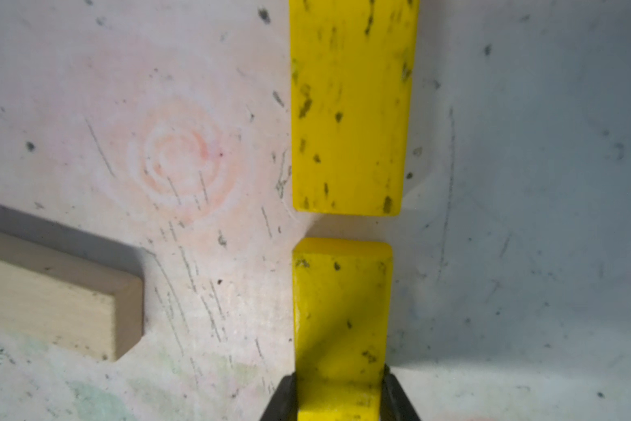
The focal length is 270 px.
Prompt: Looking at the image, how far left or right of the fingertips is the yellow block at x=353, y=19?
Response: 0.4 centimeters right

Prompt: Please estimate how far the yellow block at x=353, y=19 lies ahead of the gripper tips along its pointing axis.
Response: 1.2 centimeters

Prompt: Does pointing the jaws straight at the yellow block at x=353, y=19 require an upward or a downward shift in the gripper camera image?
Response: up

